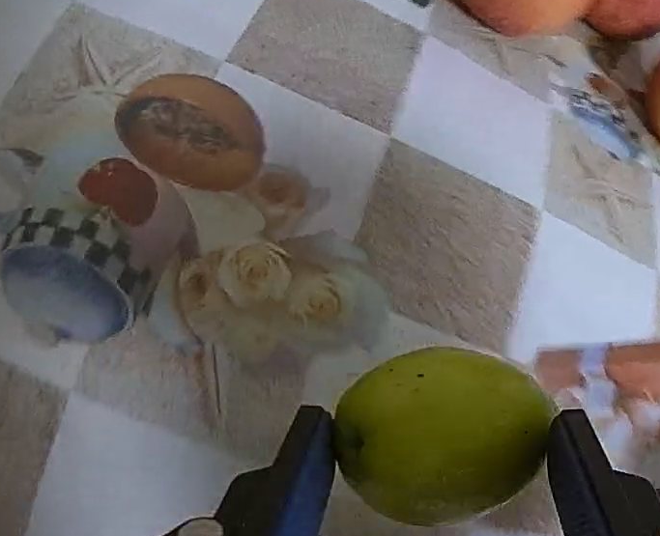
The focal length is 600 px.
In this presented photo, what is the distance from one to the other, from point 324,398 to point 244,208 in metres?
0.07

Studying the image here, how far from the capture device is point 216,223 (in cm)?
18.6

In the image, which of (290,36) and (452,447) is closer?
(452,447)

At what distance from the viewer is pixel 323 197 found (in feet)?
0.66

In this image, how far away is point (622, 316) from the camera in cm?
22.0

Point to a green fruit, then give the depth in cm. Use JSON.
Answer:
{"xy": [444, 436], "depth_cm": 10.4}

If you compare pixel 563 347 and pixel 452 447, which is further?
pixel 563 347

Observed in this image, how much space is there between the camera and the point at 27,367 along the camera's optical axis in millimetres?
155

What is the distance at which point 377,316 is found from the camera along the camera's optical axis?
19.4 cm

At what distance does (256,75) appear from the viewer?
0.20m

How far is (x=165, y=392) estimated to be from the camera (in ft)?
0.54

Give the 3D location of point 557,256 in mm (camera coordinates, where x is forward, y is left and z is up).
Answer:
(219, -88, 4)

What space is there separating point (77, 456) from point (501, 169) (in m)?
0.18

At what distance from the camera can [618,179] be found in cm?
24.7

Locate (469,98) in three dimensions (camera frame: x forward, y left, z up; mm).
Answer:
(231, -56, 70)

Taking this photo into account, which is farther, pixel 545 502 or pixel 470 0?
pixel 470 0

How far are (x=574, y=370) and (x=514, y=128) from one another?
0.10m

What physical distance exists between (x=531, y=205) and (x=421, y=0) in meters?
0.11
